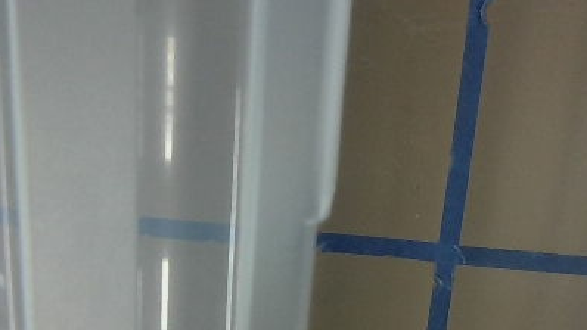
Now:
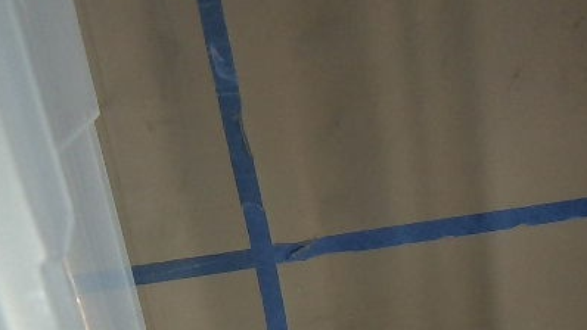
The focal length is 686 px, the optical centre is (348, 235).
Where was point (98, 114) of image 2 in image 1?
out of view
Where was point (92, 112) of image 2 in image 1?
out of view
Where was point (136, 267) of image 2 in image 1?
out of view
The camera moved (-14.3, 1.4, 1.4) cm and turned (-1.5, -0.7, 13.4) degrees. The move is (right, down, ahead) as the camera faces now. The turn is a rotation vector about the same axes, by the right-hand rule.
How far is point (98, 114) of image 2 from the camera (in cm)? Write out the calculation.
Same point in image 1: out of view, so can't triangulate
Depth ≈ 29.5 cm
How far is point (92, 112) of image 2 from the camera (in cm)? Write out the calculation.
Same point in image 1: out of view, so can't triangulate
Depth ≈ 29.5 cm
